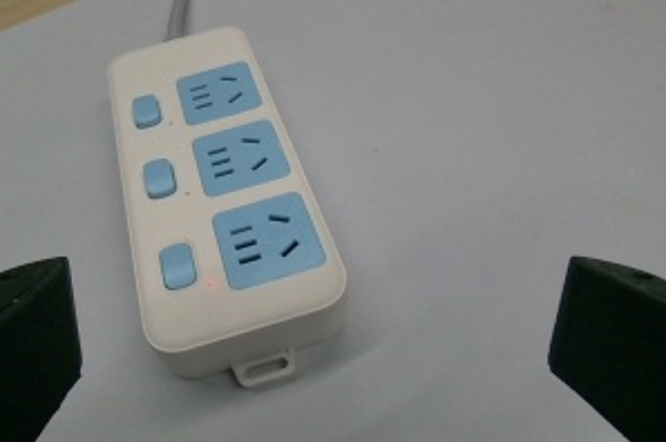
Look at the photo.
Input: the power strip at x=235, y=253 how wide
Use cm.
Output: 6.8
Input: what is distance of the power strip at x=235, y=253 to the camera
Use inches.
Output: 6.7
